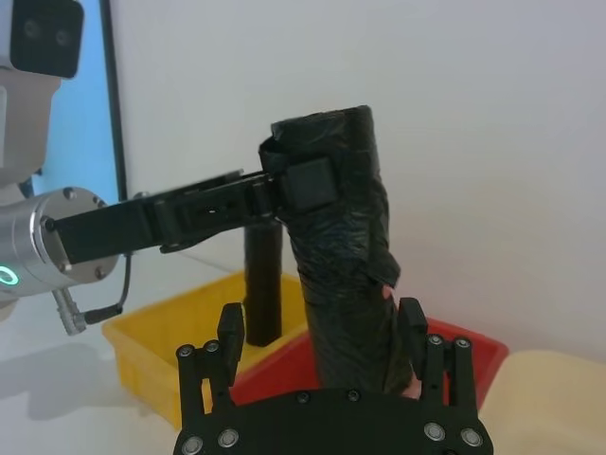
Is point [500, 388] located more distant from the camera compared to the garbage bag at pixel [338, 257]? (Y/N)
Y
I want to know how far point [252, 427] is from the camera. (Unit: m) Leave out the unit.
0.102
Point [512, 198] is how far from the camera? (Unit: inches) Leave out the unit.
15.8
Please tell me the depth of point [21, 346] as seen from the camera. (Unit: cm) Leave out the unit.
48.0
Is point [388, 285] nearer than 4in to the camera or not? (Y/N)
N
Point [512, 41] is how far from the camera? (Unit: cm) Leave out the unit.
37.5
